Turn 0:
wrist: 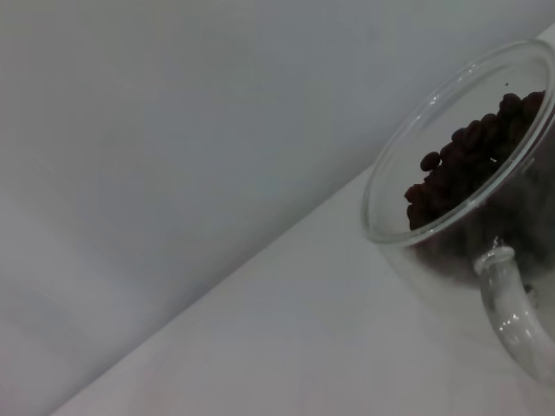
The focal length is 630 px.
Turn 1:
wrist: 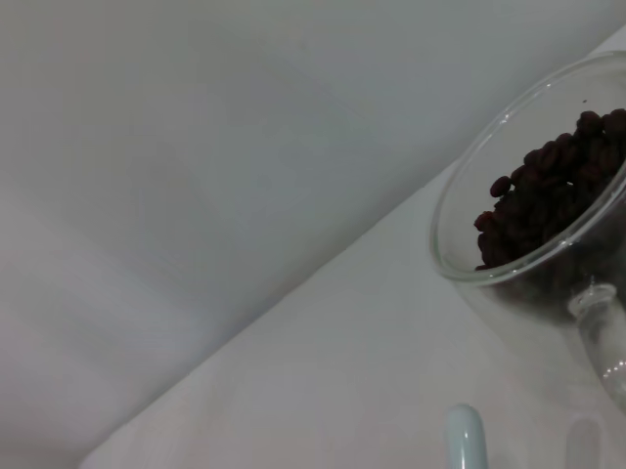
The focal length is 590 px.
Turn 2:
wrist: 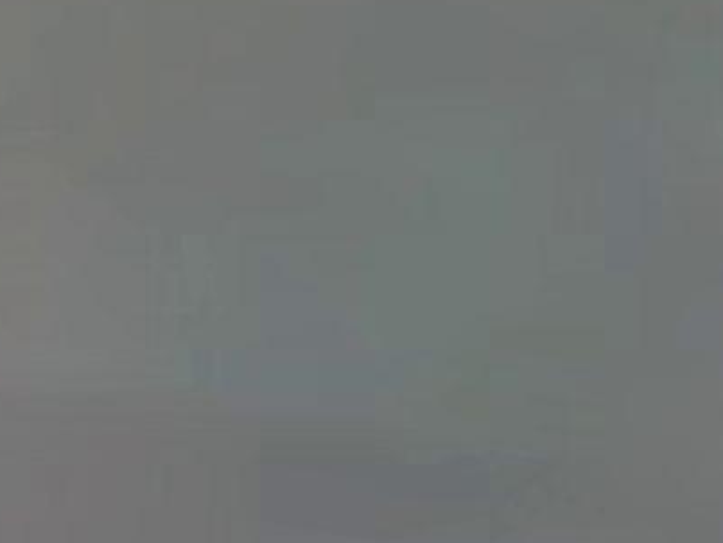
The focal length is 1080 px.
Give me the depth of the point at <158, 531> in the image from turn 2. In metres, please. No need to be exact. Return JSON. {"value_m": 0.42}
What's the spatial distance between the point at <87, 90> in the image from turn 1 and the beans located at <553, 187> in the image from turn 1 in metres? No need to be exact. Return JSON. {"value_m": 0.35}
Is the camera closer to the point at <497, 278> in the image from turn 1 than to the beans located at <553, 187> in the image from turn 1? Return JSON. {"value": true}
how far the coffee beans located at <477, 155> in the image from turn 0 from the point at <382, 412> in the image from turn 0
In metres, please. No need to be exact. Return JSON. {"value_m": 0.13}
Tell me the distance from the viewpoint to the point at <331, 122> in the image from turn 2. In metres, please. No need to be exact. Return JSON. {"value_m": 0.36}
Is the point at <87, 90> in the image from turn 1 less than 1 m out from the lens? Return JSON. {"value": true}
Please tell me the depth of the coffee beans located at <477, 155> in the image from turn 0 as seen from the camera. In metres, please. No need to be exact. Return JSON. {"value_m": 0.24}
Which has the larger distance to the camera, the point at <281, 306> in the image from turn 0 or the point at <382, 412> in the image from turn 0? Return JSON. {"value": "point at <281, 306> in the image from turn 0"}
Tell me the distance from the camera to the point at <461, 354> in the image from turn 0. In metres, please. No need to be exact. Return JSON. {"value_m": 0.27}
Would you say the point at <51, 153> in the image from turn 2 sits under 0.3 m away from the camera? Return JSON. {"value": false}
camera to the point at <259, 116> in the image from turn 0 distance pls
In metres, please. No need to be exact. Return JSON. {"value_m": 0.48}
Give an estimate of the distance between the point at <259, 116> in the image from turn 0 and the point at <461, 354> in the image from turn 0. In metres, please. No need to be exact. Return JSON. {"value_m": 0.26}
